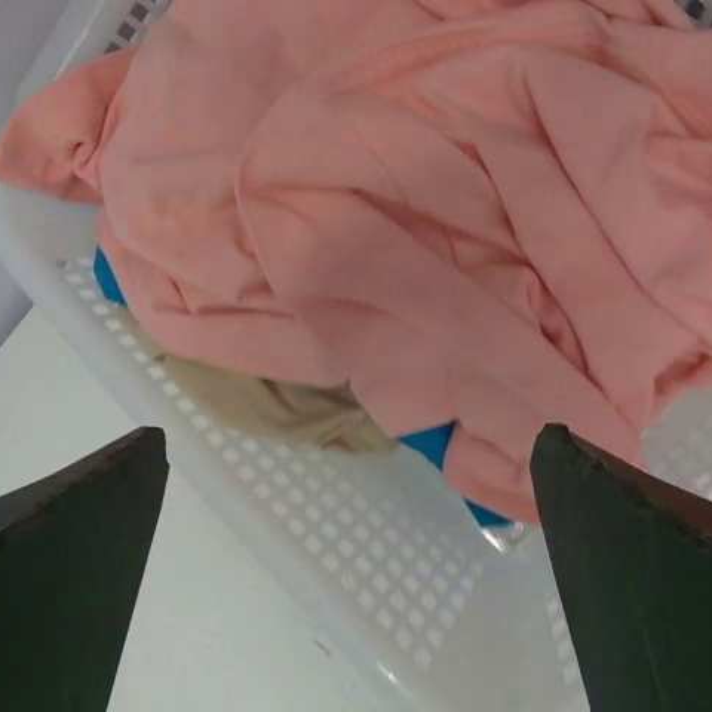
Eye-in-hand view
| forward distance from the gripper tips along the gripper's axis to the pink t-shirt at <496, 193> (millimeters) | 114 |
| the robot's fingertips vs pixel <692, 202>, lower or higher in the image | lower |
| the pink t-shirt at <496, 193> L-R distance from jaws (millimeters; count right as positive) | +55 |
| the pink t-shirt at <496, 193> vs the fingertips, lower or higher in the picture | higher |
